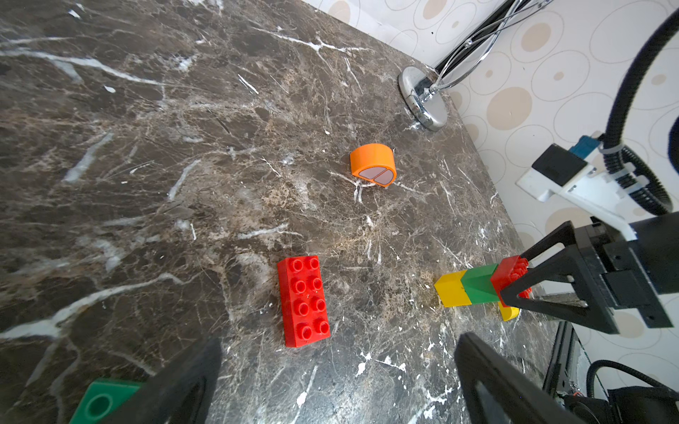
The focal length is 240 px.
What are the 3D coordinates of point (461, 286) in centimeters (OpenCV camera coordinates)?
(16.0, 8.8, 30.2)

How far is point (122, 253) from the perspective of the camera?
151 mm

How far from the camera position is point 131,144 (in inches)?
6.87

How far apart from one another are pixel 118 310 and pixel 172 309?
0.088 ft

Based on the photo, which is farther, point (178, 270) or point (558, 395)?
point (558, 395)

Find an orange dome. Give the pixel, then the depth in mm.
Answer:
(372, 165), 295 mm

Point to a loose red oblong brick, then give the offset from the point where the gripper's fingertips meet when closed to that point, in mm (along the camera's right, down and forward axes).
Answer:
[303,300], offset (-27, 16, 96)

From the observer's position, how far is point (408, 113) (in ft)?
1.57

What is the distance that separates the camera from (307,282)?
0.655 feet

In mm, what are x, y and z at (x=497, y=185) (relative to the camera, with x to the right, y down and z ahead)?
(476, -74, 698)

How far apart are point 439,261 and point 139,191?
1.189ft

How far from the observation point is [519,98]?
638 millimetres

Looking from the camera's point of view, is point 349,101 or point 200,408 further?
point 349,101

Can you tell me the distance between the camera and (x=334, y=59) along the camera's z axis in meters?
0.39

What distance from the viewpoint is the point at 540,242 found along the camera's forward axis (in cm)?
27.5

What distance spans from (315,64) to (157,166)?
0.26 meters

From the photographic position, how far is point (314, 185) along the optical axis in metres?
0.27

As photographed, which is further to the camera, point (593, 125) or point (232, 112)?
point (593, 125)

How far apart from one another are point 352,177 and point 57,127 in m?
0.26
